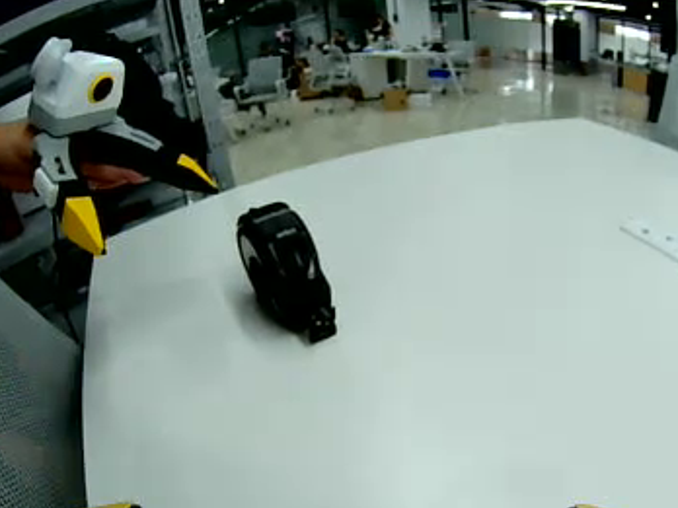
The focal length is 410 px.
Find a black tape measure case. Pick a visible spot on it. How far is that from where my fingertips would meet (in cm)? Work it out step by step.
Where the fingertips would meet: pixel (367, 494), depth ≈ 12.5 cm
Black tape measure case: pixel (273, 238), depth ≈ 29.1 cm
Ahead = object depth - fingertip depth = 29.1 - 12.5 = 16.6 cm
Right of the fingertips ≈ -6.3 cm
Down from the fingertips ≈ -11.1 cm
Straight-line distance = √(ahead² + right² + down²) = √(16.6² + (-6.3)² + (-11.1)²) = 20.9 cm
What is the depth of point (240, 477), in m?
0.22
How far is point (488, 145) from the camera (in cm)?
66.0
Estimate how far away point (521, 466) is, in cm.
20.7
